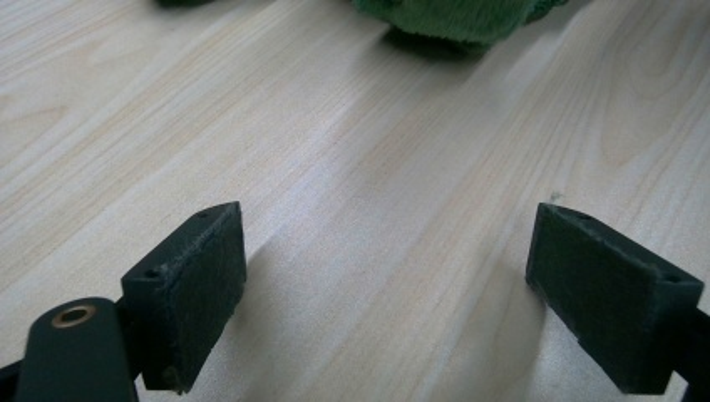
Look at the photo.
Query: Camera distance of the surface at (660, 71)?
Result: 142mm
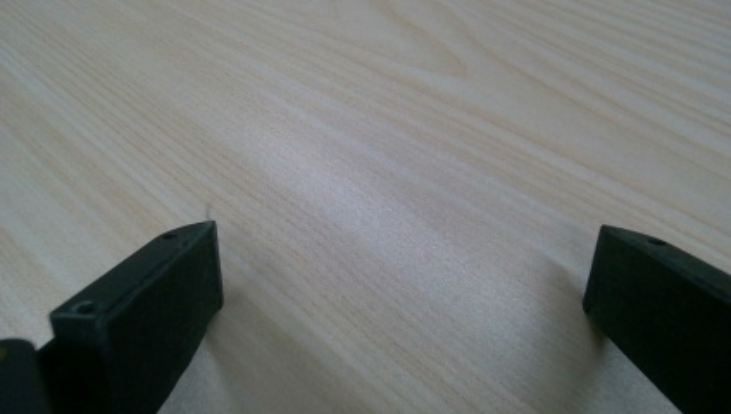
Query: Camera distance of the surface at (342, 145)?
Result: 120mm
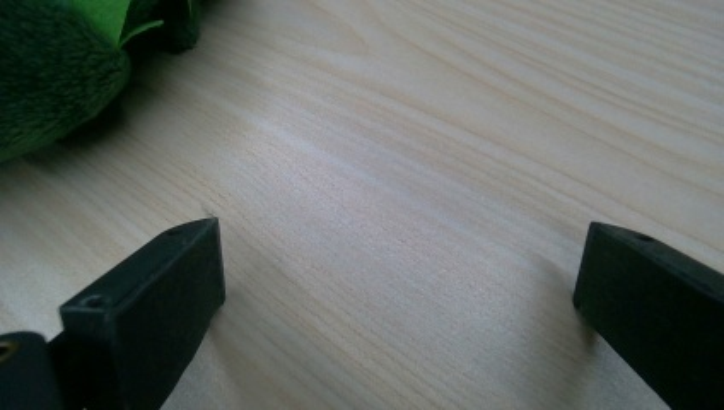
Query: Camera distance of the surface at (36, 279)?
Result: 100mm
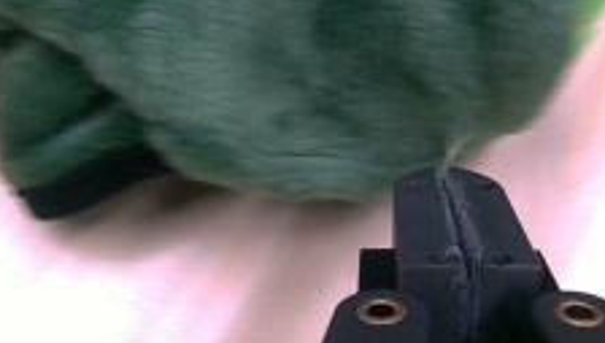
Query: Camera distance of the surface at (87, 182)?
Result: 148mm
